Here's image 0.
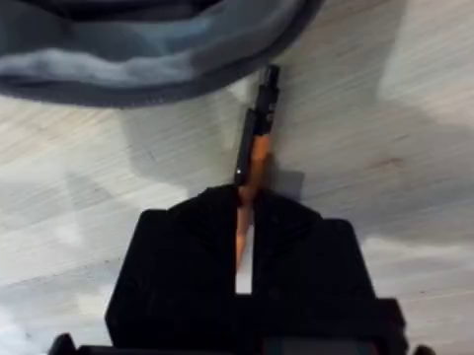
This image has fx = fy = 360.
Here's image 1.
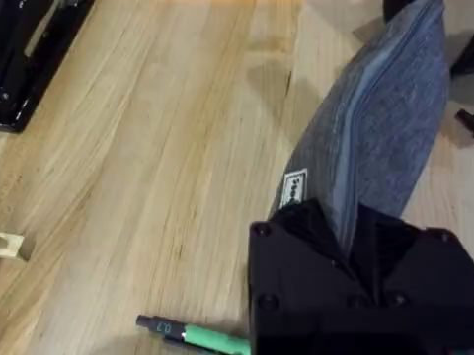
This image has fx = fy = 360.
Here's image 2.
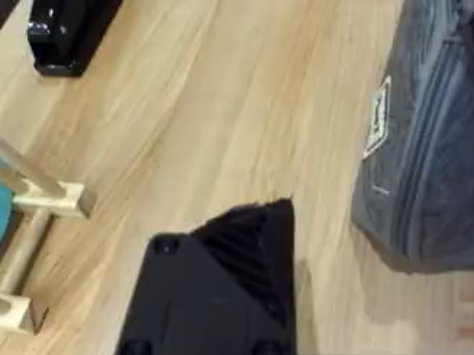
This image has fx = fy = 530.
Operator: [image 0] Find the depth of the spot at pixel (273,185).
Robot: The depth is 19.7 cm.
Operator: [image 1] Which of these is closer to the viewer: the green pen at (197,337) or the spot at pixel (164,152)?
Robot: The green pen at (197,337) is in front.
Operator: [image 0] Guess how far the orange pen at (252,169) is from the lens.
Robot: Around 18.9 cm.
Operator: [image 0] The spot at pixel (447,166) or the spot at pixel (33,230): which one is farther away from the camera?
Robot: The spot at pixel (33,230).
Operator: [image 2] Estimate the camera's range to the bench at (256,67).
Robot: It's 34.3 cm away.
